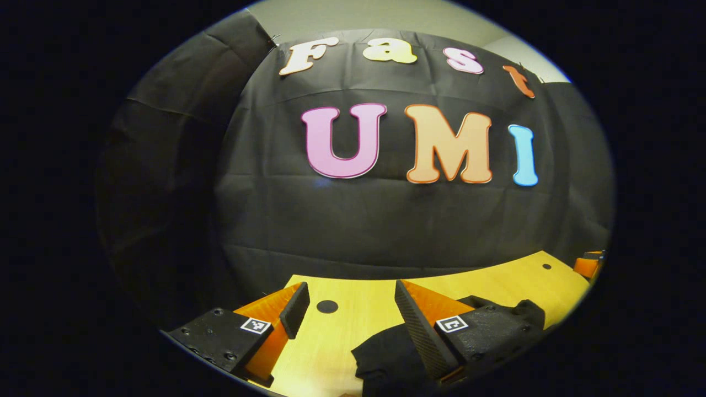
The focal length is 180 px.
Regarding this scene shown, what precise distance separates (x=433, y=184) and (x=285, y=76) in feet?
2.62

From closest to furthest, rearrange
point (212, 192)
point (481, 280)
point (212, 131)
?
1. point (481, 280)
2. point (212, 131)
3. point (212, 192)

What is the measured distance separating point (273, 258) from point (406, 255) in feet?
1.67

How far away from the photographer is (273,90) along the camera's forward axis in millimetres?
565

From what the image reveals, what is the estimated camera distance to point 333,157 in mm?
560

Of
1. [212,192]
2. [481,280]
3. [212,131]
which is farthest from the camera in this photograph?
[212,192]

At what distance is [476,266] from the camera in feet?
1.72

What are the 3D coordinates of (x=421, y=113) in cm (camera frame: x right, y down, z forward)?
(22.8, -32.9, 48.5)

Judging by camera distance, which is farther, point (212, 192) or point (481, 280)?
point (212, 192)

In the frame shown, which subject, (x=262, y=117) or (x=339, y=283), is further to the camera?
(x=262, y=117)

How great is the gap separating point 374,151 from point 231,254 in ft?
2.53

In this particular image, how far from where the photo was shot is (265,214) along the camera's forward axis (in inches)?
24.02

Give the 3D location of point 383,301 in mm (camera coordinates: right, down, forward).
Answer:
(74, 279, 357)

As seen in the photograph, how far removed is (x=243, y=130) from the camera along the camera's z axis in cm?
59.1

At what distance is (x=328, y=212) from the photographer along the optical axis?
57.7 centimetres

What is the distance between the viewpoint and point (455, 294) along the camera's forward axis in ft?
1.13

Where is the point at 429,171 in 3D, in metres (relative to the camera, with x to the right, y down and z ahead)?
(0.245, -0.104, 0.510)

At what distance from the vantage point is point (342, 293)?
38.9cm

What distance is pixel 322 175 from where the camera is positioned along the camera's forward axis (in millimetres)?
569

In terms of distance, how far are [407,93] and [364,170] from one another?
36.2 centimetres

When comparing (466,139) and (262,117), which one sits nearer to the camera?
(466,139)

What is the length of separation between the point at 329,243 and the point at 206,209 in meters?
0.52

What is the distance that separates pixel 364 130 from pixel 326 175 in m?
0.21
